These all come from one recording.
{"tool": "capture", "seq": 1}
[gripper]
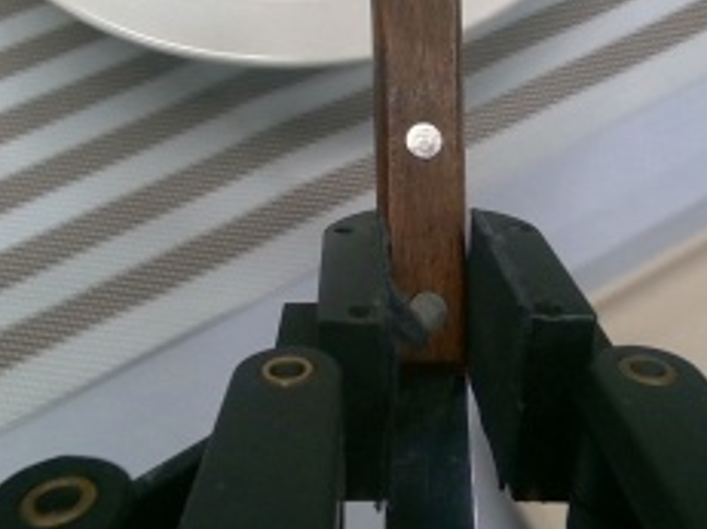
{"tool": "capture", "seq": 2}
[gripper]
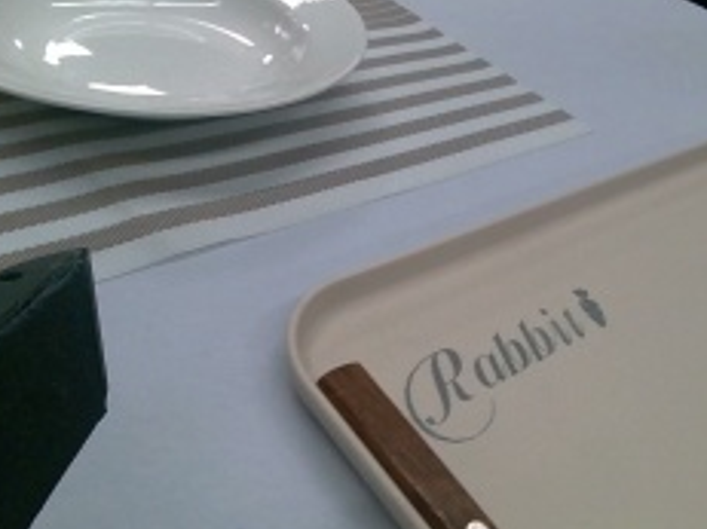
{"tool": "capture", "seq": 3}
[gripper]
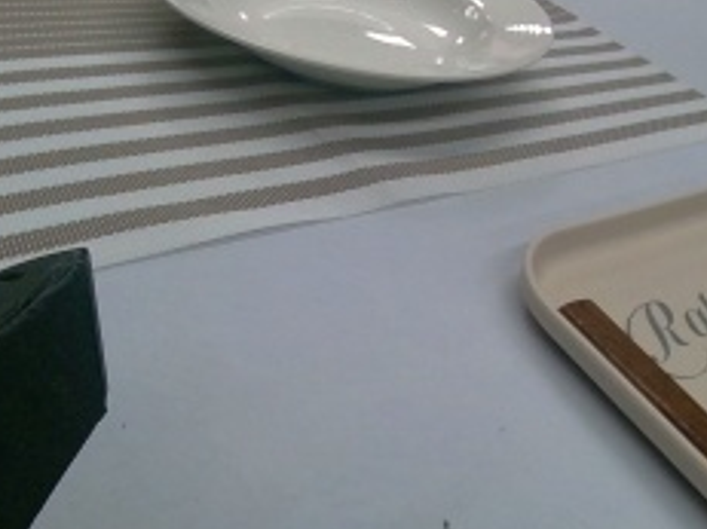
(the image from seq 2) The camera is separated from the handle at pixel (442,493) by 17.2 centimeters.
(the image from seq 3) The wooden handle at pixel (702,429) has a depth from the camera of 18.2 centimeters.
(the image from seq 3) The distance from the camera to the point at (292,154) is 27.8 centimeters.
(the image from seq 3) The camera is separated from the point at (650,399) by 18.7 centimeters.
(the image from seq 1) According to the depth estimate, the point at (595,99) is 21.7 centimeters from the camera.
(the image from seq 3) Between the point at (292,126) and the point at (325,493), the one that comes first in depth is the point at (325,493).
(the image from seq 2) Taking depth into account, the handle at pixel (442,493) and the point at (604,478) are 5.9 centimeters apart.
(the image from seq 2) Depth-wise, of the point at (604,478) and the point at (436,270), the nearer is the point at (604,478).
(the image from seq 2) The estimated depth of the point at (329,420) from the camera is 18.4 centimeters.
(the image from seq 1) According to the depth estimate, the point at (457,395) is 9.5 centimeters from the camera.
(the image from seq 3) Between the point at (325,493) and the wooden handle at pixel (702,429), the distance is 10.5 centimeters.
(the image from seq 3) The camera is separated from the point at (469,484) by 17.4 centimeters.
